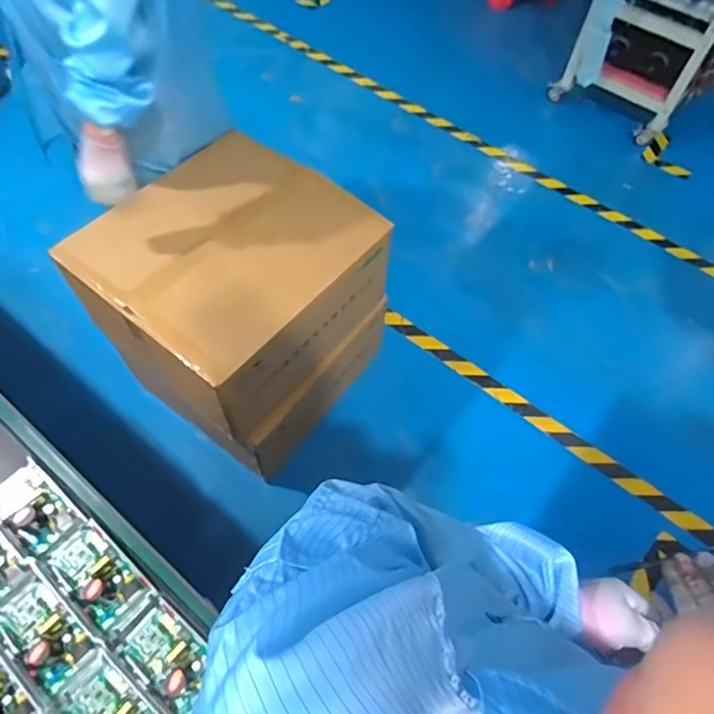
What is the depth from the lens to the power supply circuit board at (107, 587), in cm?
66.2
